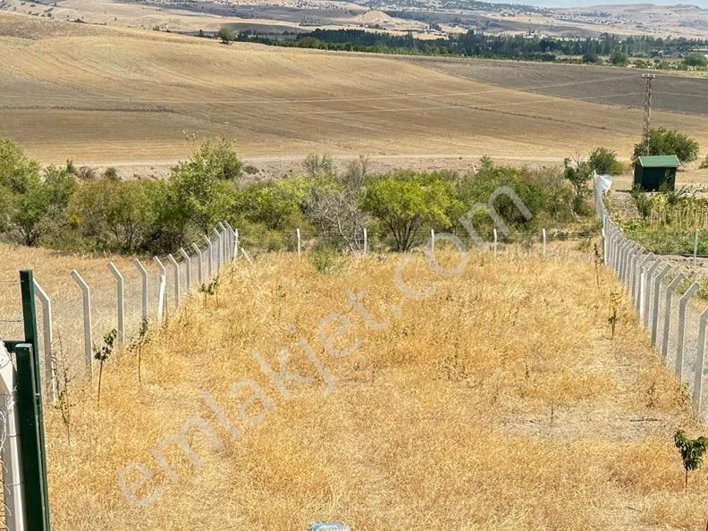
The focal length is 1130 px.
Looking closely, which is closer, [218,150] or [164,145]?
[218,150]

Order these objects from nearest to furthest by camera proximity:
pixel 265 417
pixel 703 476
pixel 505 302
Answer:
pixel 703 476, pixel 265 417, pixel 505 302

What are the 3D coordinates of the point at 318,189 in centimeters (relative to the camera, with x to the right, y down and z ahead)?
(-114, -241, 3668)

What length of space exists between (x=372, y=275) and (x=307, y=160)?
141ft

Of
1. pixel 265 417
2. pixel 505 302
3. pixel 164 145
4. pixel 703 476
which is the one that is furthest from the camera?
pixel 164 145

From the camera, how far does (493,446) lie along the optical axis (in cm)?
1072

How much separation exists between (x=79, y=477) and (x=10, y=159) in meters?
30.9

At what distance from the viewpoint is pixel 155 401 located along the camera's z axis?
43.1 feet

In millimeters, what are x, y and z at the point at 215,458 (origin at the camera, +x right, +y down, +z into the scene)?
(-1349, 1879, 10865)

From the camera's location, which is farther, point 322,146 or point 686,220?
point 322,146

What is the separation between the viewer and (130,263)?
29.0 meters

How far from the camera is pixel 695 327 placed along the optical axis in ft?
57.5

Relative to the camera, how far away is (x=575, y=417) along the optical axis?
12.8m

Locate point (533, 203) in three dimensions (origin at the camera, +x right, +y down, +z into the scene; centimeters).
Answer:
(630, -216, 4007)

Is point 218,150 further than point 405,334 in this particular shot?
Yes

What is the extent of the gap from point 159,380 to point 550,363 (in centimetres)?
531

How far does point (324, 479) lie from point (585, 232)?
92.9 feet

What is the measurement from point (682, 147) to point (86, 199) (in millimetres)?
44271

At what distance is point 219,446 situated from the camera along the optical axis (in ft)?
36.9

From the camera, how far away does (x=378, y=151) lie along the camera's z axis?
7852 centimetres

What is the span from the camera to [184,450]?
10866mm

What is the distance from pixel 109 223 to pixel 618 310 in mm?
18707

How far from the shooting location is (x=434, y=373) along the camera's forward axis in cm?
1457
